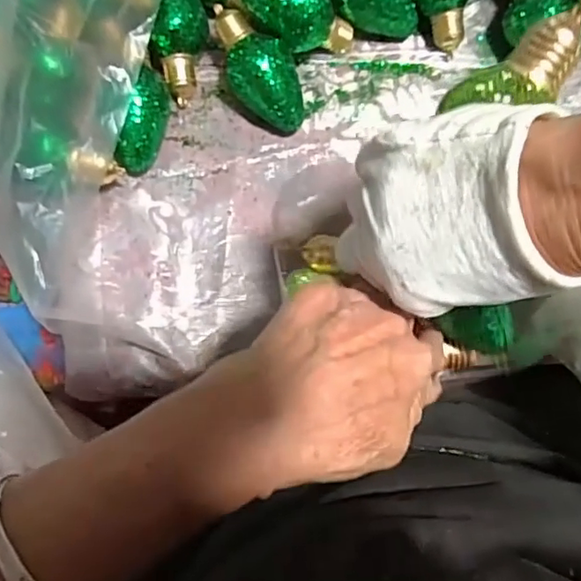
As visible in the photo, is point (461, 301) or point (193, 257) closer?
point (461, 301)

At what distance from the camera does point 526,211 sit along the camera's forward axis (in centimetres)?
19.5

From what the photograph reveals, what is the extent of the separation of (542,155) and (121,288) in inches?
11.96

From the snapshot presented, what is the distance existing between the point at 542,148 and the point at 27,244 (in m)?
0.264

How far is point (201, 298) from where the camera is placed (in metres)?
0.419

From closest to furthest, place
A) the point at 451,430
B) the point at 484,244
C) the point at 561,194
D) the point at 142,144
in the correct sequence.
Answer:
the point at 561,194 < the point at 484,244 < the point at 451,430 < the point at 142,144

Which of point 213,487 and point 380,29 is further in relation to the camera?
point 380,29

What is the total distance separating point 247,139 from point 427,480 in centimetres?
29.3

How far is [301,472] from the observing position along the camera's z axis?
0.209m

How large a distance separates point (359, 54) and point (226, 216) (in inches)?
7.02

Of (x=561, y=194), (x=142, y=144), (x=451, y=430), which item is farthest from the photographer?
(x=142, y=144)

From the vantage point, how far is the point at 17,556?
186 mm

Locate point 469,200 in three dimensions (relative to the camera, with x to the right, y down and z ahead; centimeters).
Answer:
(6.5, -3.3, 20.9)

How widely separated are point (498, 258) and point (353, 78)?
12.18 inches

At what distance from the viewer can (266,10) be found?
422mm

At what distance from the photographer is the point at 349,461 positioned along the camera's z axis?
22.0 centimetres

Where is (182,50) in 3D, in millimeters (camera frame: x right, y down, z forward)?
(-82, -181, 436)

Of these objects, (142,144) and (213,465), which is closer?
(213,465)

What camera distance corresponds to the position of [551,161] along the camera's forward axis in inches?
7.38

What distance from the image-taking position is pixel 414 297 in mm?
233

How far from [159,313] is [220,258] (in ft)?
0.199

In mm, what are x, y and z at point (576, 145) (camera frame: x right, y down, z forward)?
(91, -46, 182)

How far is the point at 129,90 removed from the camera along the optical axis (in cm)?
30.5
